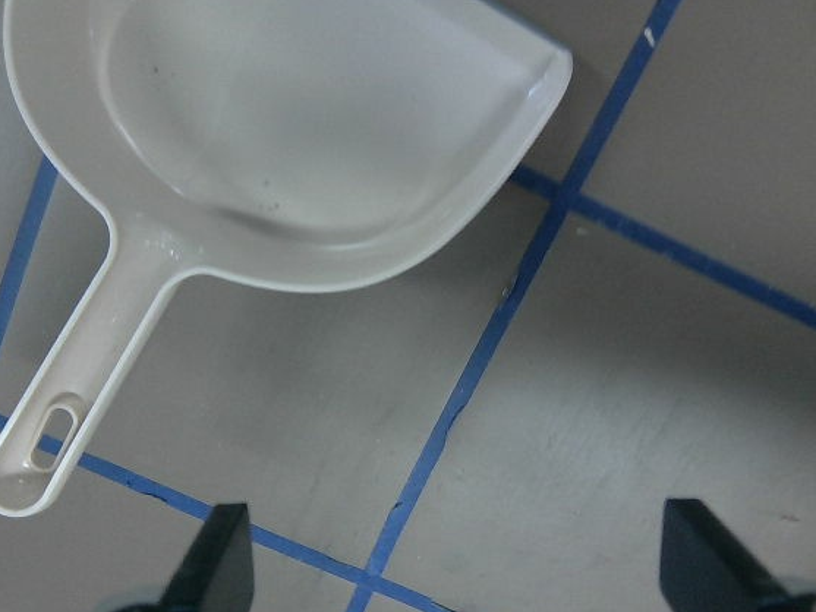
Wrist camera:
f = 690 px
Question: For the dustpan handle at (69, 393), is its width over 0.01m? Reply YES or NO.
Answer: YES.

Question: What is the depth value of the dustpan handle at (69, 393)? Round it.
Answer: Roughly 28cm.

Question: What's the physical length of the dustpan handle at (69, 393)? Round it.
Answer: Roughly 13cm.

